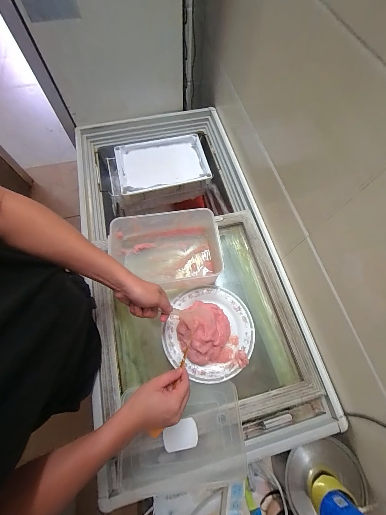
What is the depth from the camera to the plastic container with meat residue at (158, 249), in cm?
63.4
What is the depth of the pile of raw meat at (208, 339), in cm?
55.2
